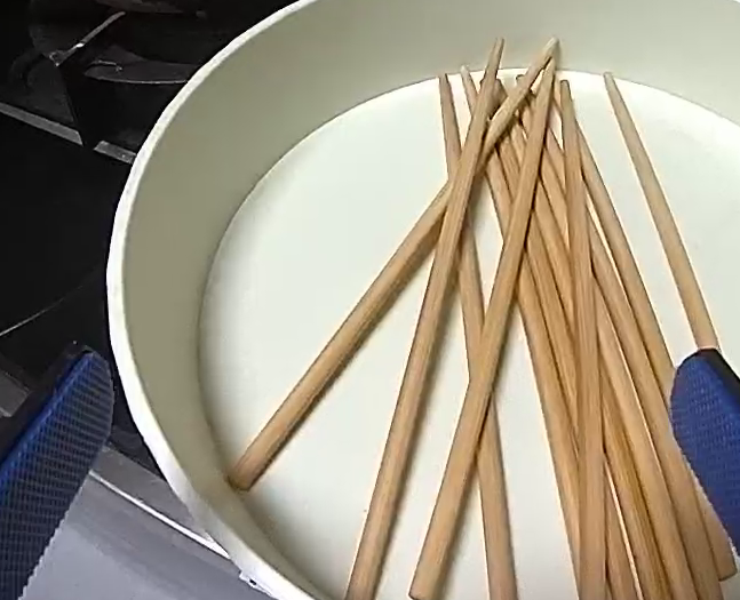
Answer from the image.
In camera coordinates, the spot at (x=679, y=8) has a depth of 0.269 meters.
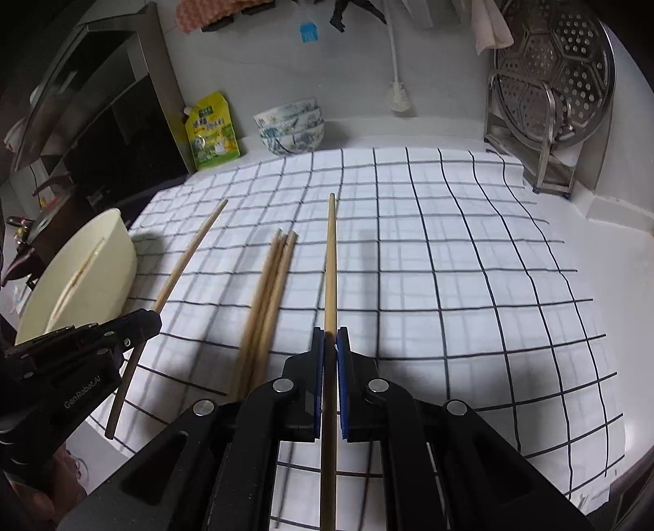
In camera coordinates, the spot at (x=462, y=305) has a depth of 0.171 meters.
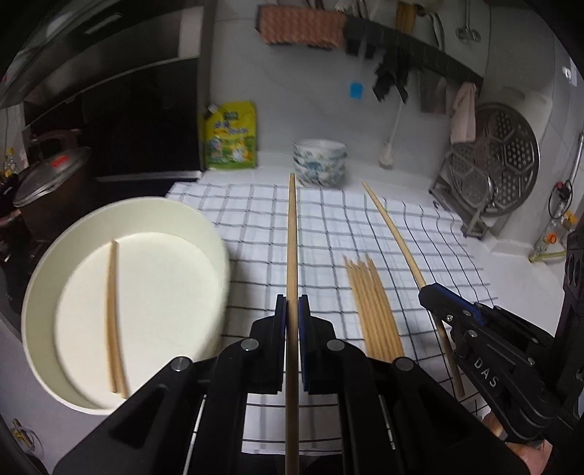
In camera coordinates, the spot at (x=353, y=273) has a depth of 0.318 meters.
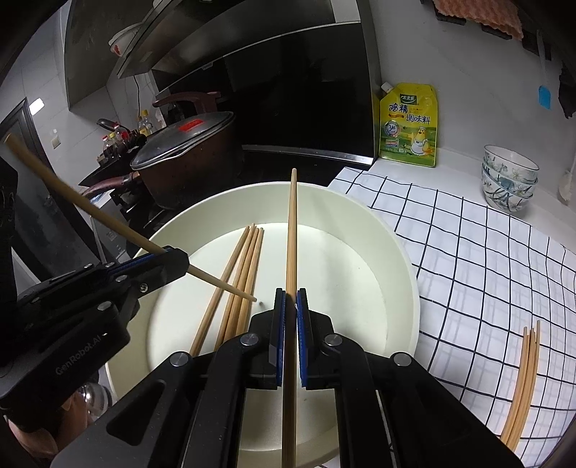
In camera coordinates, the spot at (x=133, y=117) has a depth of 0.934 meters.
